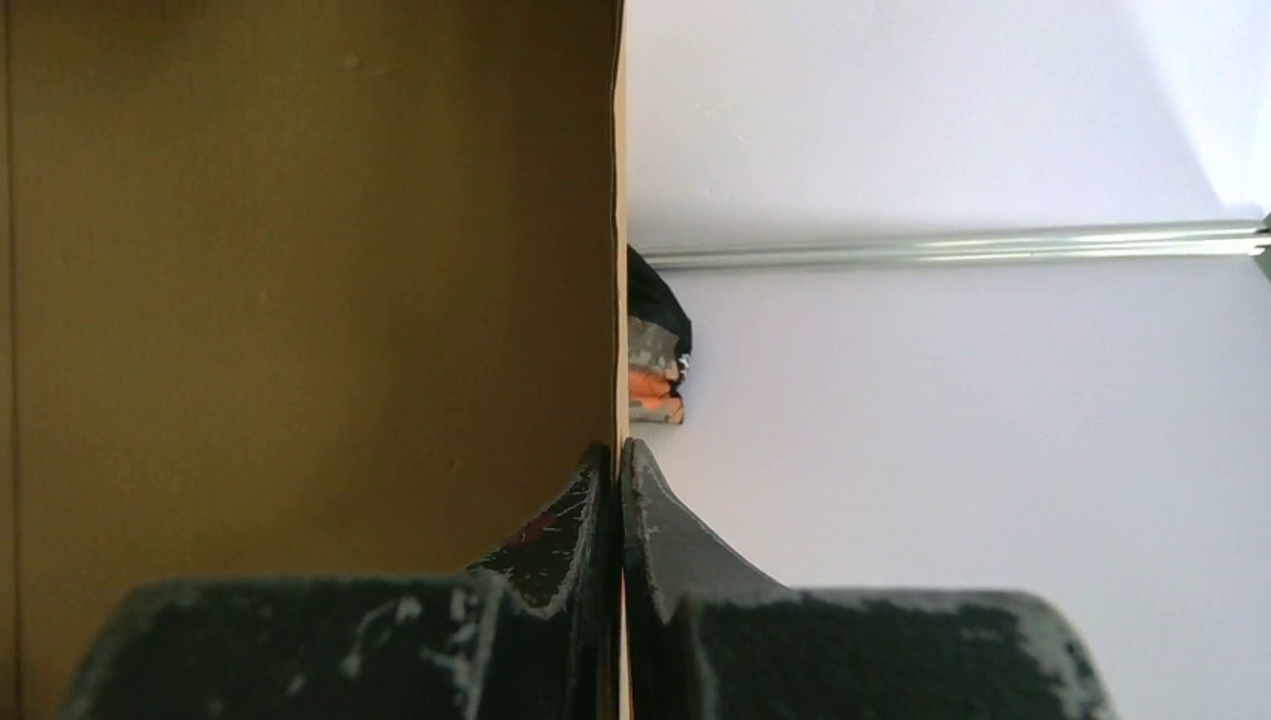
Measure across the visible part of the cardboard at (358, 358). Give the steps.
Actual span ≈ 17.2 cm
Endpoints: (17, 358), (618, 358)
Span in the image = 618 - 17 = 601 px
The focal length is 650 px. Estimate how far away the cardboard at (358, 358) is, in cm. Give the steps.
Distance from the camera = focal length · actual span / span in the image = 650 · 17.2 / 601 = 18.6 cm
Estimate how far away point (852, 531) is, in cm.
70.6
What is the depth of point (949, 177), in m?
0.775
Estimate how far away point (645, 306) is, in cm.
78.0
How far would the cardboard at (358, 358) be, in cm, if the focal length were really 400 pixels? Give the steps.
Distance from the camera = focal length · actual span / span in the image = 400 · 17.2 / 601 = 11.4 cm
